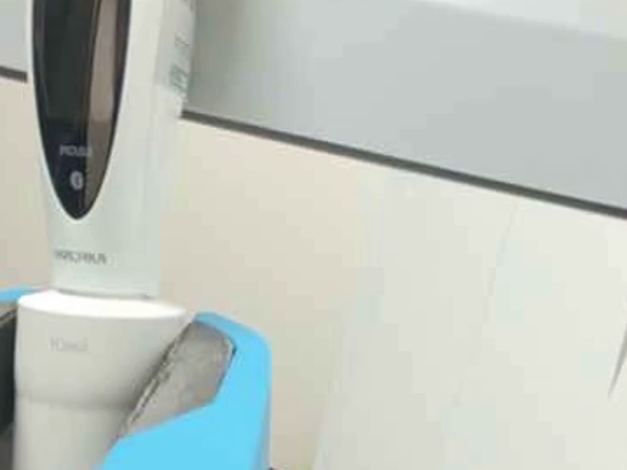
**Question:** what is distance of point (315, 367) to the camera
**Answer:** about 98.7 centimetres

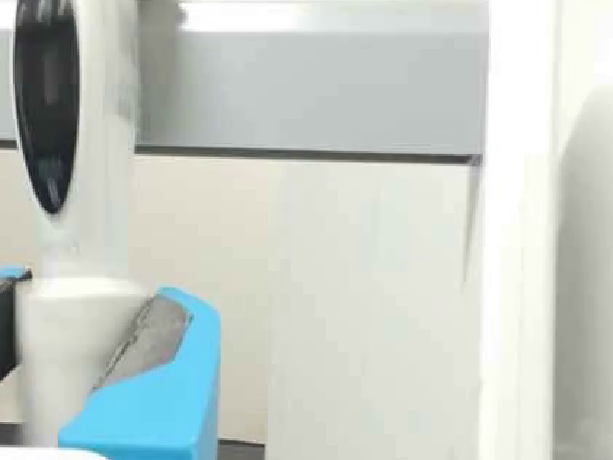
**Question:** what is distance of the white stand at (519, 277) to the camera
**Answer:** about 18.9 centimetres

